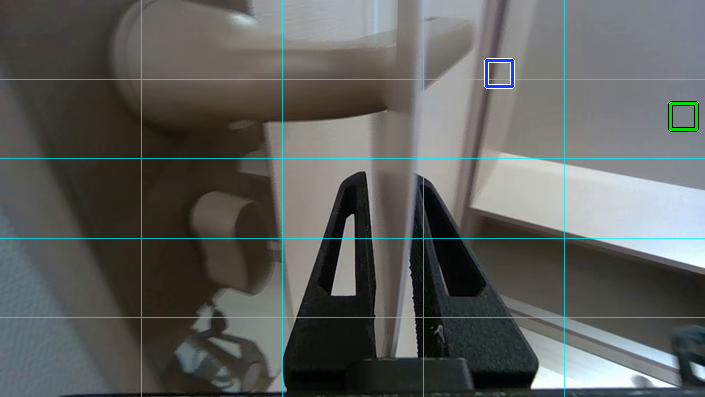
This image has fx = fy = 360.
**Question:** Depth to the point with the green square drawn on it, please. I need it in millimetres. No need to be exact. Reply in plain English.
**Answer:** 995 millimeters.

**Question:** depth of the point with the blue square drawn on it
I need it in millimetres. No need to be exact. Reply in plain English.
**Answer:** About 903 millimeters.

